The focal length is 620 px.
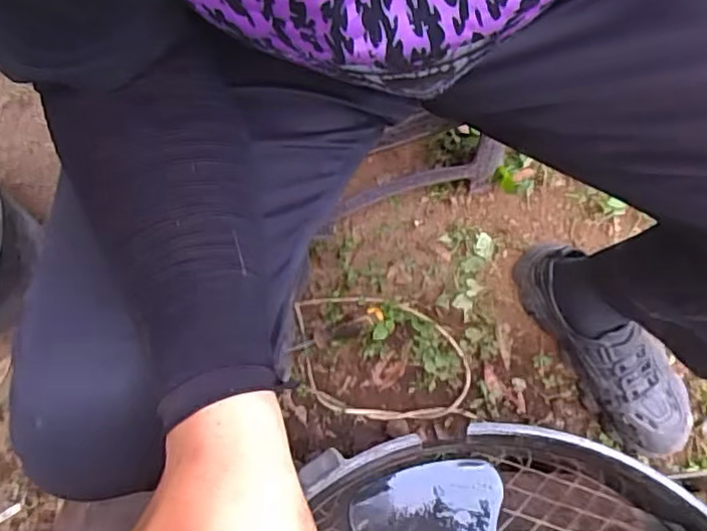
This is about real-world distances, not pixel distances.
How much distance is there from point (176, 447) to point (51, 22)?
20.3 cm

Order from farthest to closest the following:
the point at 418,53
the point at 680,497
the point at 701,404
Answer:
the point at 701,404, the point at 418,53, the point at 680,497

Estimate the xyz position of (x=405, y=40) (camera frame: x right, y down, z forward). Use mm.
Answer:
(29, -124, 332)

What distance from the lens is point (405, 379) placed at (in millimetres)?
845

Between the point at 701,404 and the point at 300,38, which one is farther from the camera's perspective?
the point at 701,404

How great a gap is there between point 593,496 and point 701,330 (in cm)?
34.5

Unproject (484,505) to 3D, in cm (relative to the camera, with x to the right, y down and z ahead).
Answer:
(6.9, 12.5, 33.5)

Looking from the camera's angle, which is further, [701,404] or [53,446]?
[701,404]

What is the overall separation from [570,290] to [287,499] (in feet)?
1.920

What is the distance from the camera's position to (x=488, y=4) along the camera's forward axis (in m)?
0.317

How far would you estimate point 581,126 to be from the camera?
0.462 m

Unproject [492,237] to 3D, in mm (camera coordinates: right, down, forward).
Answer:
(198, -42, 876)

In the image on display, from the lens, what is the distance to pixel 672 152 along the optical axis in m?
0.439

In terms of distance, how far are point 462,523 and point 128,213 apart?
0.762 ft

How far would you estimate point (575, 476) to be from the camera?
356 millimetres

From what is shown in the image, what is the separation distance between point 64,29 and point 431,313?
2.123 ft

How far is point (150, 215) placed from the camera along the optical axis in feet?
1.008

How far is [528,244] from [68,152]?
26.32 inches

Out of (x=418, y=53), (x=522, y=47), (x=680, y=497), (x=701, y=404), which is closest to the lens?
(x=680, y=497)

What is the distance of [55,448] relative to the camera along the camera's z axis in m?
0.369

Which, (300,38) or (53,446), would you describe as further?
(53,446)

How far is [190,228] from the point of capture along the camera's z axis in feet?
1.018

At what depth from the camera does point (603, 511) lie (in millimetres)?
351
